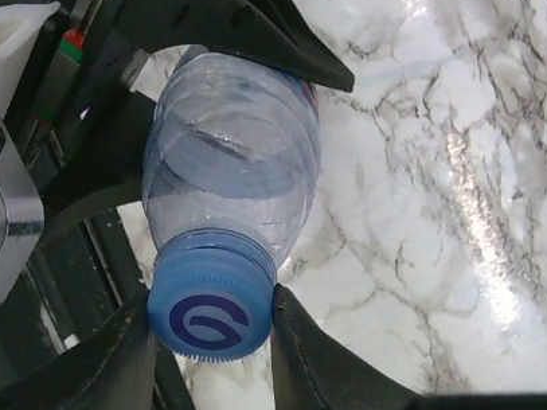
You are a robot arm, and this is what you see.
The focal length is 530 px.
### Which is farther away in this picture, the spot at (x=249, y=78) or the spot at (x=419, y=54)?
The spot at (x=419, y=54)

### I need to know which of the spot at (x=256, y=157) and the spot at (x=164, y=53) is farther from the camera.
The spot at (x=164, y=53)

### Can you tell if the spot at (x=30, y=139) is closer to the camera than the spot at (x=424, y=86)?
Yep

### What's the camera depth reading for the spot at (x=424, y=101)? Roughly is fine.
35 centimeters

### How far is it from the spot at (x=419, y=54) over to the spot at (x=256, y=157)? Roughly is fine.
22 centimeters

